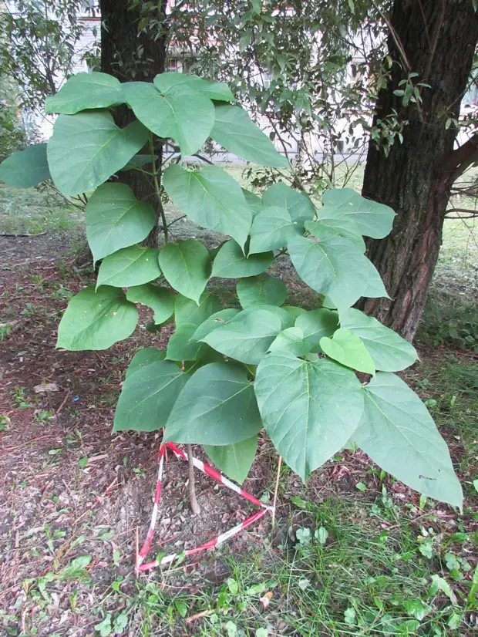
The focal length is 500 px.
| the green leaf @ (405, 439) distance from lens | 133.5cm. |
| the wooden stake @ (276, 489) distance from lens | 196.2cm. |
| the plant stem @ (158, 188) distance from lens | 158.3cm. |
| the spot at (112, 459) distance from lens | 230.0cm. |
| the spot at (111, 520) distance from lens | 201.4cm. |
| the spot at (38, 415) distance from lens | 249.5cm. |
